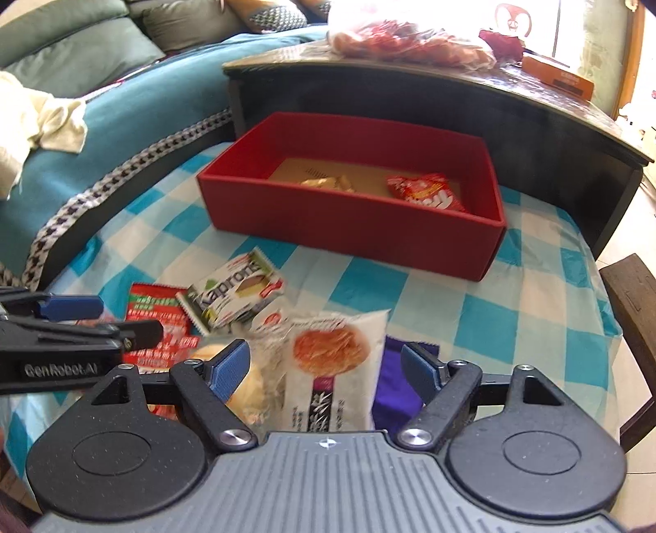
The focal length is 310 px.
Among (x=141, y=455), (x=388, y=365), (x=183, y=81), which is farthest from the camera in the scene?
(x=183, y=81)

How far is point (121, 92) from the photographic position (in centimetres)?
32.6

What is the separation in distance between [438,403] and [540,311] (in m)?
0.237

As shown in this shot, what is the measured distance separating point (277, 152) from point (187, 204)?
0.144 m

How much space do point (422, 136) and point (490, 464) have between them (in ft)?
1.248

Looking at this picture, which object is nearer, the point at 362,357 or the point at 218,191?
the point at 362,357

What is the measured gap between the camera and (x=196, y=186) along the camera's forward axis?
0.385 m

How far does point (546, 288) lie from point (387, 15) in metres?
0.385

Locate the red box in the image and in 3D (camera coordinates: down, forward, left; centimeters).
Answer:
(357, 230), at (-3.9, 26.3, -2.6)

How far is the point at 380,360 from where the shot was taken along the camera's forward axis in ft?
0.585

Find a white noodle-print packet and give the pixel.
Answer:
(336,369)

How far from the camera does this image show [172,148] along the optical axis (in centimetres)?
39.5

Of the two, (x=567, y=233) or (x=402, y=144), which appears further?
(x=402, y=144)

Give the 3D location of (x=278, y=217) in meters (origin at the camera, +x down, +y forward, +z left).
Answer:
(-0.054, 0.281, 0.046)

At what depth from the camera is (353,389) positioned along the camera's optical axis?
0.169m

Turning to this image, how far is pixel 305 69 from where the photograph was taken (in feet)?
1.115

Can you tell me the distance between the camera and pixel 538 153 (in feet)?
0.988

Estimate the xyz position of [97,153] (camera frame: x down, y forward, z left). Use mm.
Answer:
(-153, 282, 290)

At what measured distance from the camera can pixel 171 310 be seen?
237mm
